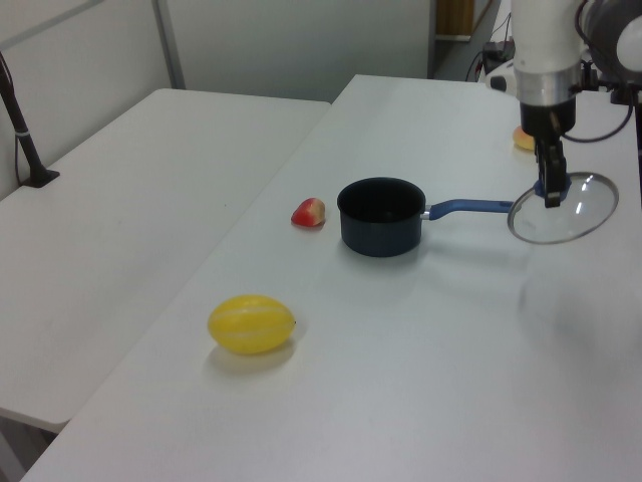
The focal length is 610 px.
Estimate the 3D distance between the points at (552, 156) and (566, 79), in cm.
11.1
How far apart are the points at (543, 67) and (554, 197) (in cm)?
21.1
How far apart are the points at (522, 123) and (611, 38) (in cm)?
21.1
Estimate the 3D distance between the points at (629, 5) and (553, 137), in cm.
22.1
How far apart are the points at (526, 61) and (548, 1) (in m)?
0.085
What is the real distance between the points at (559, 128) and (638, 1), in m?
0.213
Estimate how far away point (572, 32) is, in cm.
77.8
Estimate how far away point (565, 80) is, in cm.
81.4
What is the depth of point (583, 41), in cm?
80.2
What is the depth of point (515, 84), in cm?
85.4
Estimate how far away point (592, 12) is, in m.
0.743
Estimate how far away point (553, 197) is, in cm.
92.7
